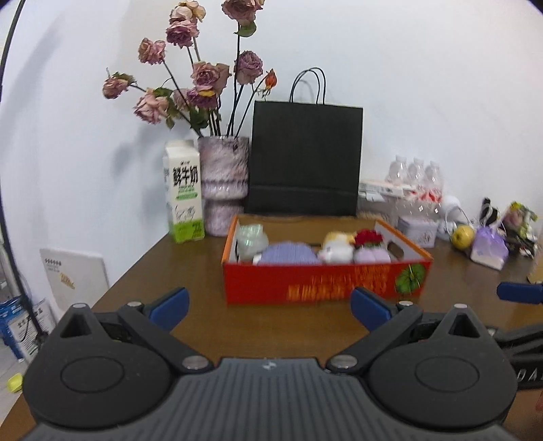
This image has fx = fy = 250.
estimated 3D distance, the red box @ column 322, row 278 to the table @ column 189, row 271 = 25 centimeters
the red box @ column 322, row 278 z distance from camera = 34 centimeters
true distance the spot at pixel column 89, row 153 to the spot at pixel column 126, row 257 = 39 centimeters
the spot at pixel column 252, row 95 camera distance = 62 centimeters
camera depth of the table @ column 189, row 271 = 45 centimeters
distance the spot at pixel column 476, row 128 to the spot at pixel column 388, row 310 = 91 centimeters
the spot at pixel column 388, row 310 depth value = 10 centimeters
